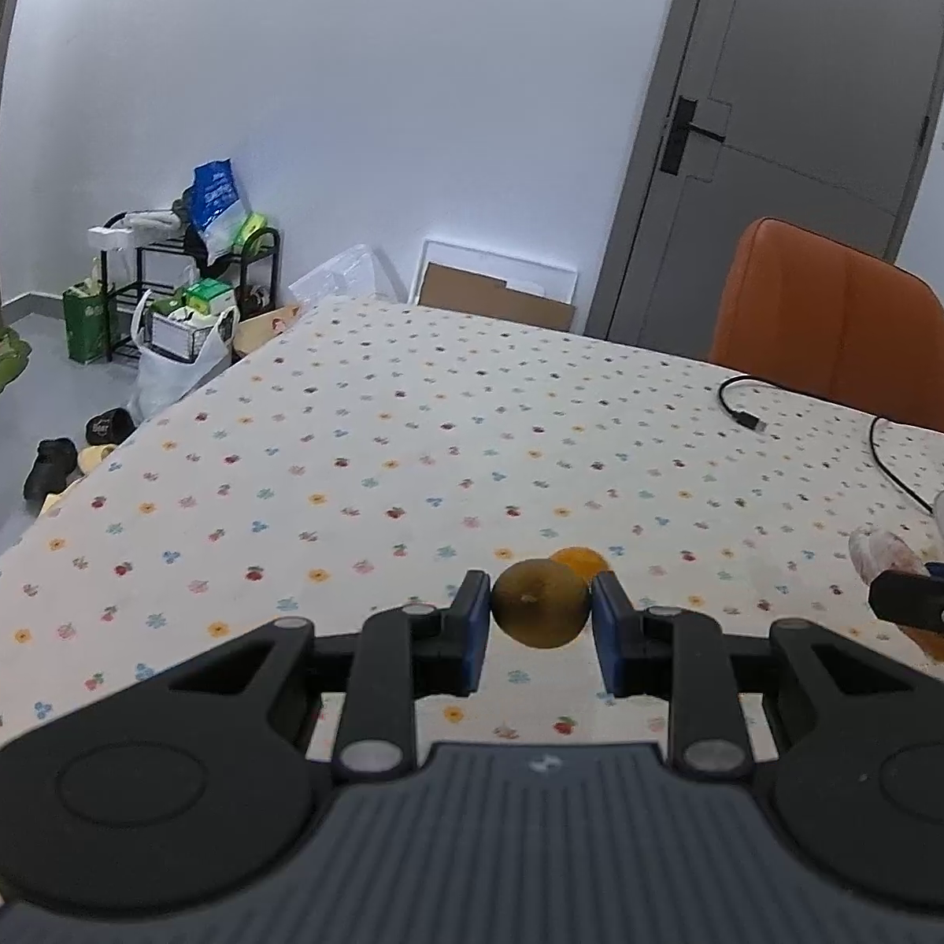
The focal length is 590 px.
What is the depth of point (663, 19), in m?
1.29
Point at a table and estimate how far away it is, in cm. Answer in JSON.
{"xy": [393, 424], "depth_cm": 32.7}
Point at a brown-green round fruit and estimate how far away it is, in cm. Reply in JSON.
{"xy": [538, 612], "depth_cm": 14.5}
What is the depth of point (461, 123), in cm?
146.9
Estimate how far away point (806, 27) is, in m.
1.25
